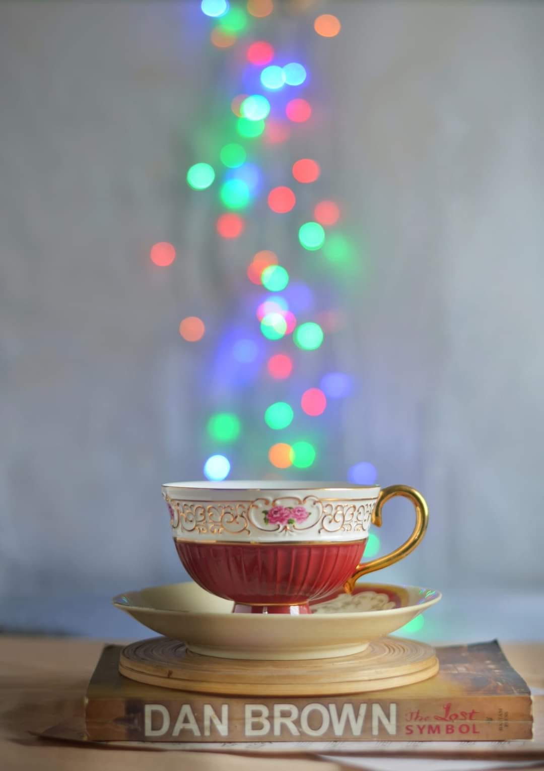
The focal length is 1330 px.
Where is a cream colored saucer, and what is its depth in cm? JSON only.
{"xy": [275, 630], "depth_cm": 53.9}
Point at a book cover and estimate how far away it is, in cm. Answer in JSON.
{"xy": [347, 718], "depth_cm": 52.6}
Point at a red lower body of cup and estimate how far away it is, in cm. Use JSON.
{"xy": [270, 571], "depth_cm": 56.8}
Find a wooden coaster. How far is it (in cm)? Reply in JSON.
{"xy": [278, 673], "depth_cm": 53.5}
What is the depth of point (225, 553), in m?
0.567
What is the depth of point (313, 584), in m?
0.576
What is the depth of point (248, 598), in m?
0.581
